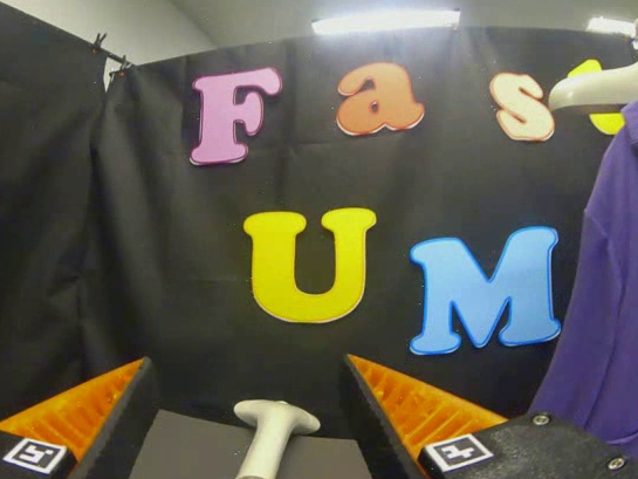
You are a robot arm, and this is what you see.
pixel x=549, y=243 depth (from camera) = 746 mm
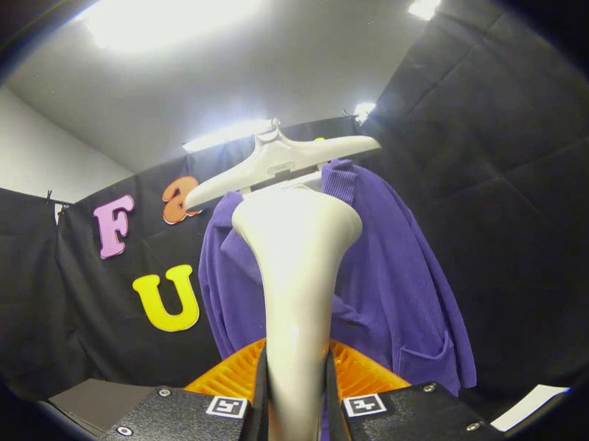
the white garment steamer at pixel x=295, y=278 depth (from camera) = 114 mm
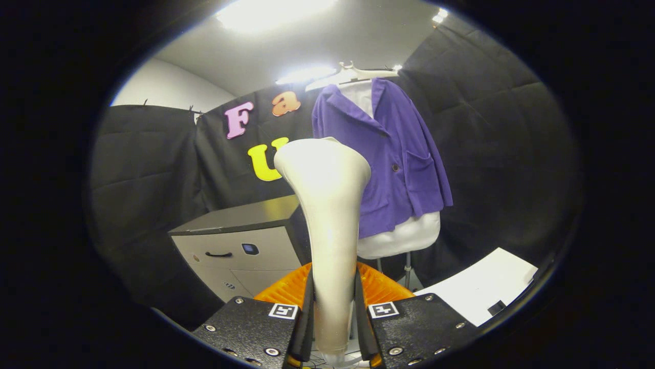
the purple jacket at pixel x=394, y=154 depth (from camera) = 454 mm
